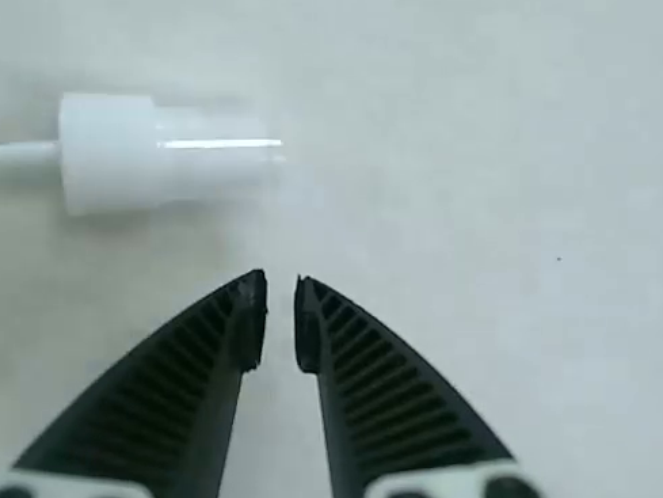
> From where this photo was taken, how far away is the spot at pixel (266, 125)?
0.137 m.
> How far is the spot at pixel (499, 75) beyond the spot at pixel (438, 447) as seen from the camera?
0.056 m.
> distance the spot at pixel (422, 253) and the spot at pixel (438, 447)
0.071 m.
